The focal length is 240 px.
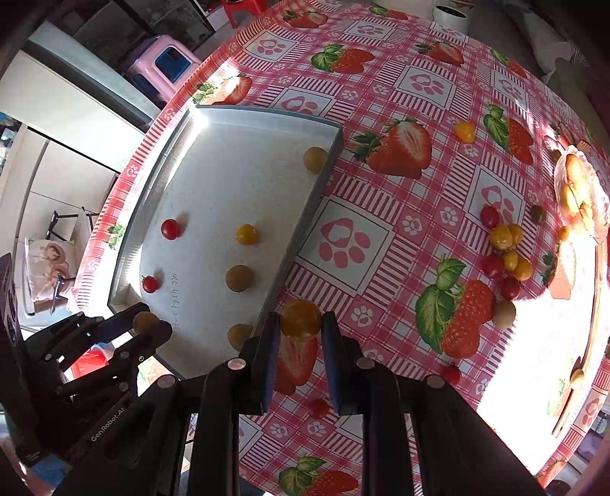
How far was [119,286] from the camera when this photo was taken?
245mm

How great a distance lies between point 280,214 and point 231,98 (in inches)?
8.26

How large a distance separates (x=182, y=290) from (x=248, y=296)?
8.5cm

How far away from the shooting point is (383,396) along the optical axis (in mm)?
61

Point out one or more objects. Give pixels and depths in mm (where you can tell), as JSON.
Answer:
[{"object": "strawberry-print tablecloth", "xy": [381, 237], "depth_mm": 202}, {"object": "crumpled clear plastic bag", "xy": [580, 195]}, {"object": "orange cherry tomato", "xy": [300, 318], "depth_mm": 114}]

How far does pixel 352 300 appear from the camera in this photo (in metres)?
0.201

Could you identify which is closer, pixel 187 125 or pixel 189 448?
pixel 189 448

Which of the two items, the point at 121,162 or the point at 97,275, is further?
the point at 121,162

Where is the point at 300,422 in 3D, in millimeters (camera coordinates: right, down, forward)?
(1, 163, 195)

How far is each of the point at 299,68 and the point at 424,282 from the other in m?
0.320

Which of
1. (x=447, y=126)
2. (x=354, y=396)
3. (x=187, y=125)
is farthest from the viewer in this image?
(x=187, y=125)

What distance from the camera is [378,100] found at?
0.219 m

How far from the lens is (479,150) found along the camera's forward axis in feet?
0.602

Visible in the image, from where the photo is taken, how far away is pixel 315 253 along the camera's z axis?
0.214 metres

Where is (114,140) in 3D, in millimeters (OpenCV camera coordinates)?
(-1051, -683, 889)

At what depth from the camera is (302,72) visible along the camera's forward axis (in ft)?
0.819

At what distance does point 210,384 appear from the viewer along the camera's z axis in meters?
0.068

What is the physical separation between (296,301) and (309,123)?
0.179 metres
